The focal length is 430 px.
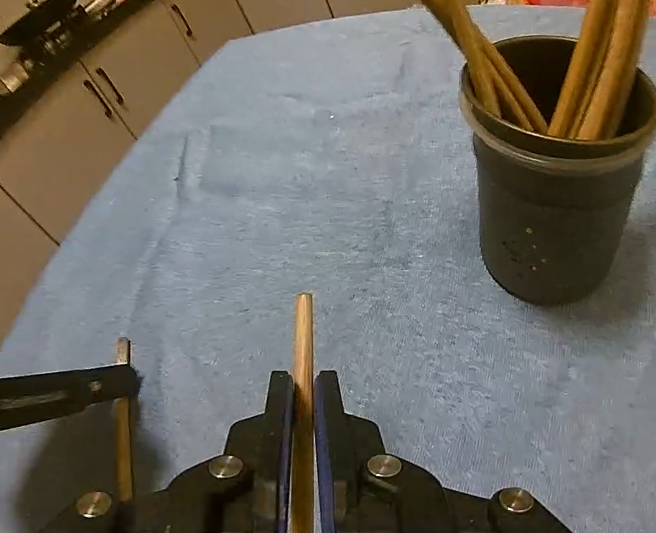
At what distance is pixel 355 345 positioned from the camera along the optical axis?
0.673 ft

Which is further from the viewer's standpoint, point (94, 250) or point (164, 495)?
point (94, 250)

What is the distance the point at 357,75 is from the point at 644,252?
0.921 feet

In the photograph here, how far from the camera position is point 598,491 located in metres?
0.129

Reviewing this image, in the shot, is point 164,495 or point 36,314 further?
point 36,314

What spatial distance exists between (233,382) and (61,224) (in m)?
0.950

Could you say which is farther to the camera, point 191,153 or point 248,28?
point 248,28

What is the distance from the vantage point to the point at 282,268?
0.249m

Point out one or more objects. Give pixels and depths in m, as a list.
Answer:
- chopstick [302, 377]: 0.125 m

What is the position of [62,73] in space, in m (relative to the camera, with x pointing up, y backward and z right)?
(0.493, -0.839, -0.657)

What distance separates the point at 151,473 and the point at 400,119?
0.931 ft

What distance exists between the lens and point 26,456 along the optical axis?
0.216 m

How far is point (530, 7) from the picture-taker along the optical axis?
366mm

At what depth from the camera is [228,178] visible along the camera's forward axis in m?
0.322

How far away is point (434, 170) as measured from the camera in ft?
0.854

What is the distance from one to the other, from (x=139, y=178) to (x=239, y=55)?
0.226 meters

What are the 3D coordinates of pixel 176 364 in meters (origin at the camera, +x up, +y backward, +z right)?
(-0.056, -0.229, -0.086)

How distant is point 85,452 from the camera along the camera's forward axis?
208mm
